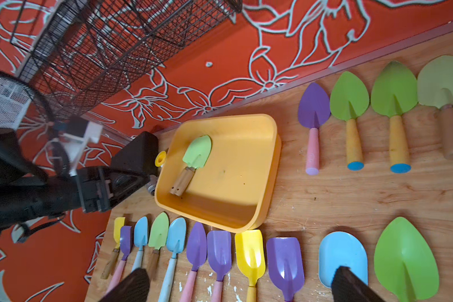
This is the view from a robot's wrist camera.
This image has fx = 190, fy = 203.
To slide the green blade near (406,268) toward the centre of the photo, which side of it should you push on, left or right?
Right
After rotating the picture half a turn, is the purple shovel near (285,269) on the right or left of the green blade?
Right
